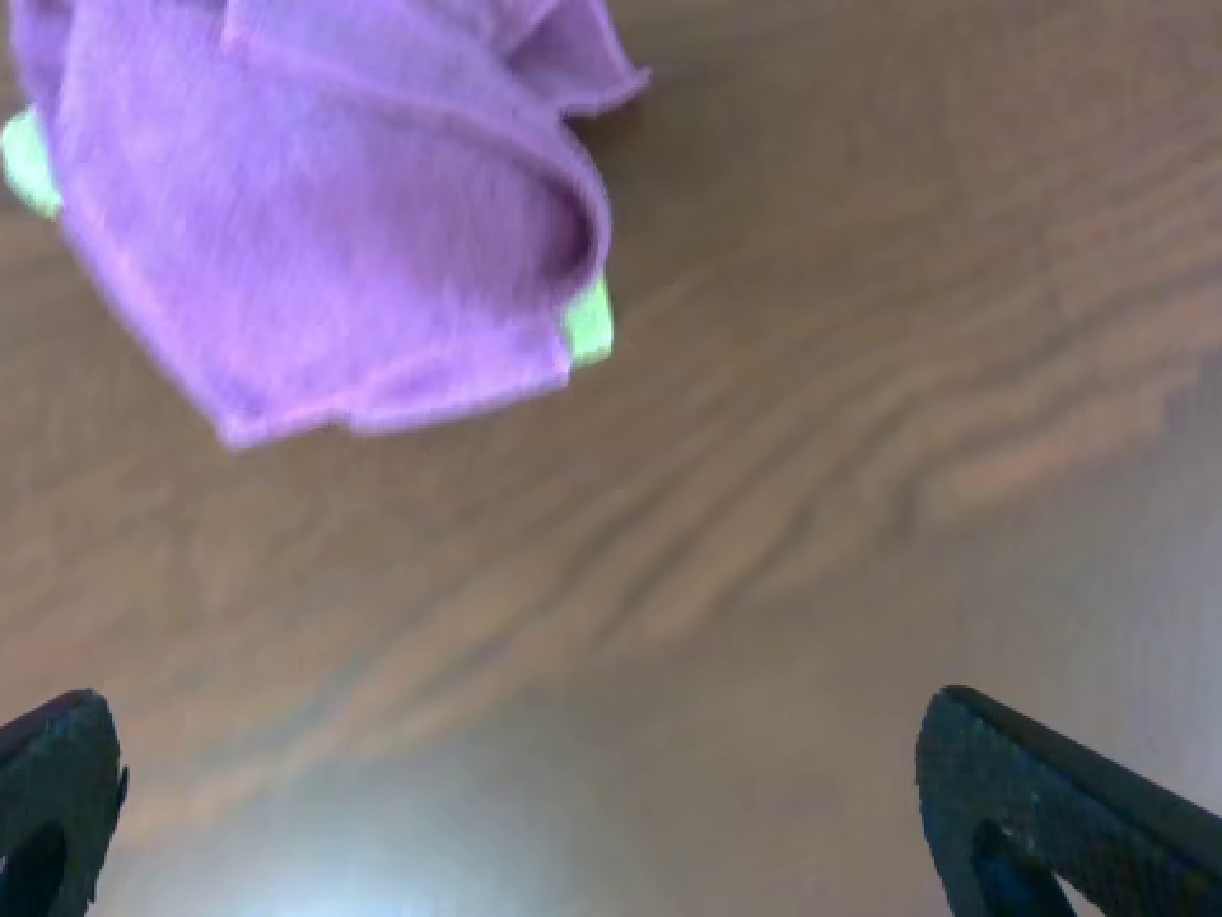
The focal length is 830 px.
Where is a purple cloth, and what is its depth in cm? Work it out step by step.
Position in the image: (327, 177)
Edges: (64, 222), (609, 222)
Size in the image = 609 − 64 = 545 px
Physical size ≈ 17.6 cm
Depth = focal length × physical size / size in the image = 830 × 17.6 / 545 = 26.8 cm
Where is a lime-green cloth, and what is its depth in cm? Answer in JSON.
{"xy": [589, 340], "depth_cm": 30.1}
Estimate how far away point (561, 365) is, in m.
0.286
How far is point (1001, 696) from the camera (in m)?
0.285
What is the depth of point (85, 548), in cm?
30.8
